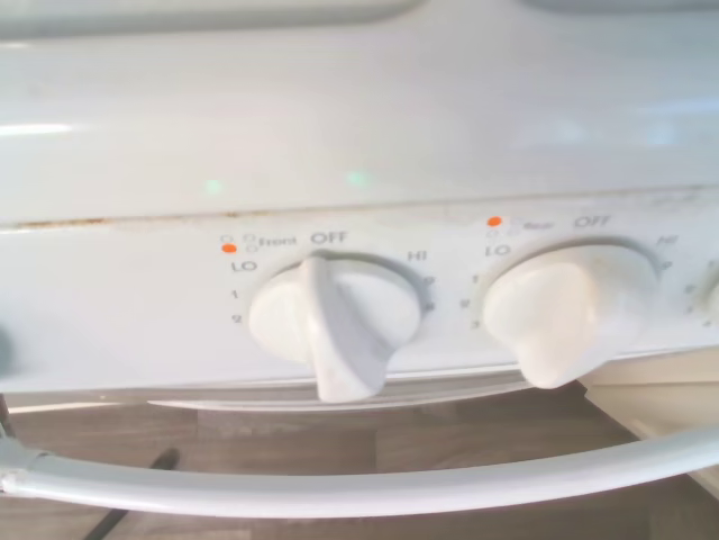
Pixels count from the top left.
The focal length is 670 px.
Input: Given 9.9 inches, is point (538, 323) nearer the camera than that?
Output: Yep
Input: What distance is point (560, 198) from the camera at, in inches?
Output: 6.7 inches
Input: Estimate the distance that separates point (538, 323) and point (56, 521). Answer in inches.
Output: 40.3 inches
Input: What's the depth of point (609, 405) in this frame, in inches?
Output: 39.5 inches
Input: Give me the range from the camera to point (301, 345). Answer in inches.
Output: 7.6 inches
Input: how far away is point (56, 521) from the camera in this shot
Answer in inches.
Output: 39.7 inches
